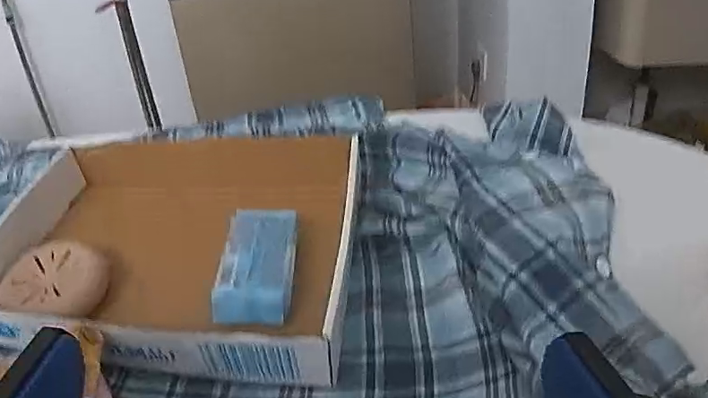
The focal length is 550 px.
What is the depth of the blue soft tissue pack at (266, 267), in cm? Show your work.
Actual span ≈ 4.3 cm
Edge pixels: (219, 264), (293, 270)
Apparent span = sqrt((293 - 219)^2 + (270 - 264)^2) = 74 px
Distance from the camera = focal length * actual span / apparent span = 550 * 4.3 / 74 = 32.0 cm
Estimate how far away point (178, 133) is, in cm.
50.3
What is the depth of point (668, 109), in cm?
180.8
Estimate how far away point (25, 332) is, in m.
0.28
